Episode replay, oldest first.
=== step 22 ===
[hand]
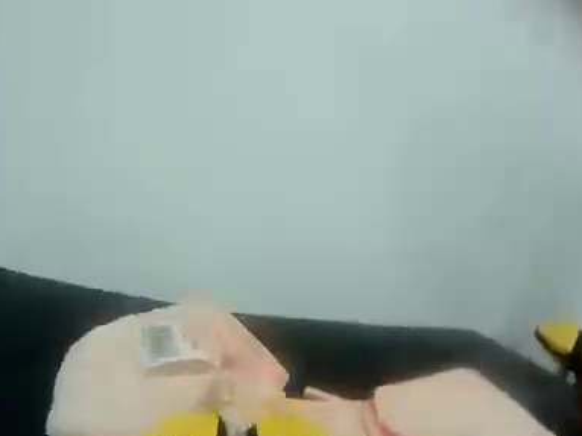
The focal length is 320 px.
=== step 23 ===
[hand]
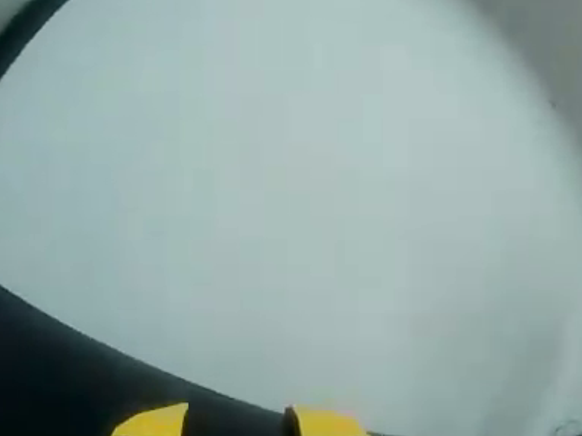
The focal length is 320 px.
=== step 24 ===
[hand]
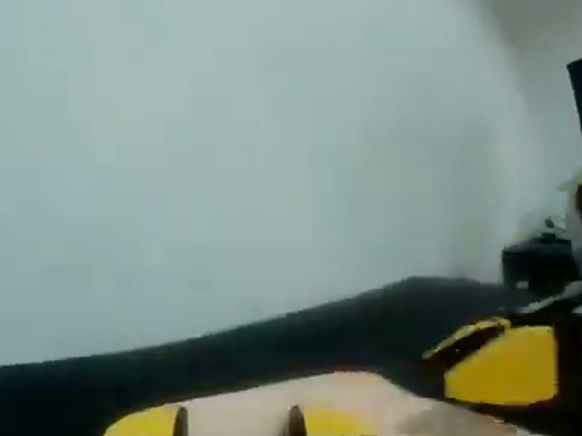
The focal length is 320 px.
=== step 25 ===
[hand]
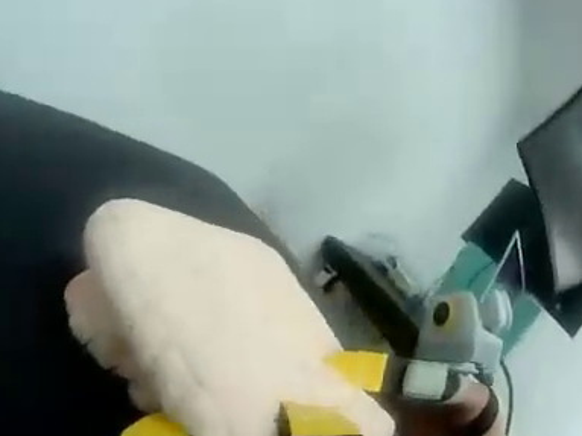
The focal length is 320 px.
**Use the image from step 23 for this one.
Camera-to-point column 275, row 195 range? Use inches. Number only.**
20.5

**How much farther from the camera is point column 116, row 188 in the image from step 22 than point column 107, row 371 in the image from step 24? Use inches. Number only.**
6.7

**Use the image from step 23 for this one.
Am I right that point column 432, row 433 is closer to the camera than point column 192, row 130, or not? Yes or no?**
no

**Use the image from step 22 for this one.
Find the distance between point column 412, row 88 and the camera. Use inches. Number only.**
20.8

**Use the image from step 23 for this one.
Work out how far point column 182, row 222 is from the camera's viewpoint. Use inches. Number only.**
18.1

